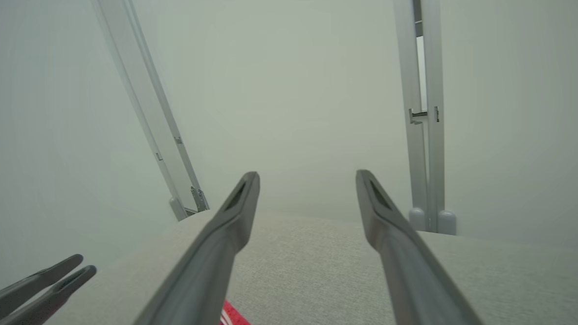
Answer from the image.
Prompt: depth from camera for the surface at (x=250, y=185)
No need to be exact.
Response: 4 inches

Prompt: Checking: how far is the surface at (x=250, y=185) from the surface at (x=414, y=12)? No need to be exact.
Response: 21 inches

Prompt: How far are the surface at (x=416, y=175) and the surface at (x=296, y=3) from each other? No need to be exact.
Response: 21 inches

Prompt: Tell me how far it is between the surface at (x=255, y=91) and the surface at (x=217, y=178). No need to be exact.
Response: 19 inches

